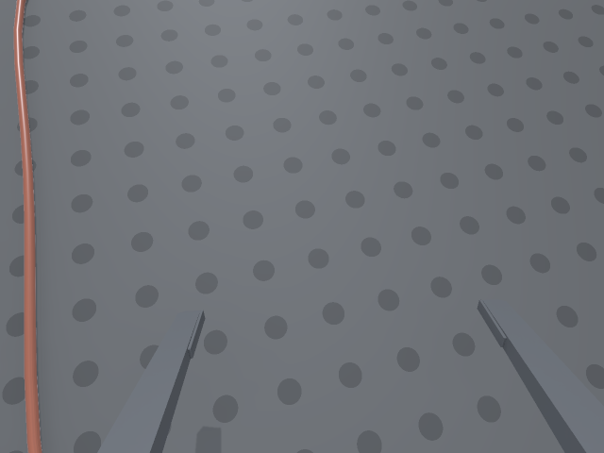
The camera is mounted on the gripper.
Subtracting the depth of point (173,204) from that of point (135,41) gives 0.037 metres.
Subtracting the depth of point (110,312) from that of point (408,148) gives 0.039 metres.
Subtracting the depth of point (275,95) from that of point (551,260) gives -0.028 metres.
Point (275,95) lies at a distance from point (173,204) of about 0.078 metres.
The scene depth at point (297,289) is 0.154 metres.
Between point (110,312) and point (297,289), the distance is 0.075 metres.
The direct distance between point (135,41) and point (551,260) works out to 0.239 metres.
